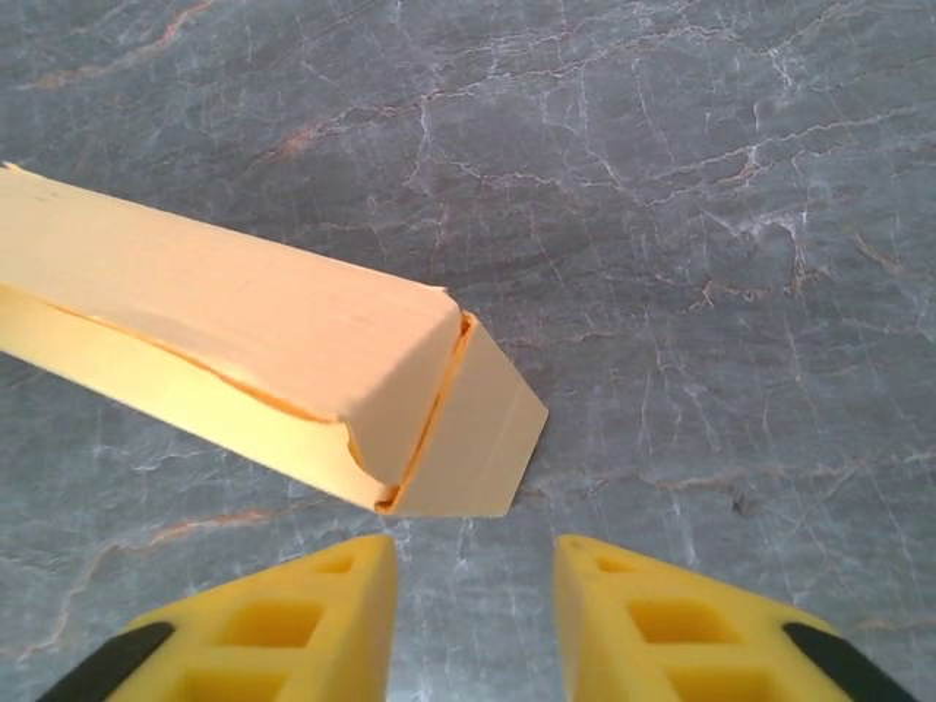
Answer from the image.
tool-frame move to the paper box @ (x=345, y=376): 2cm to the left; 3cm up; 1cm forward
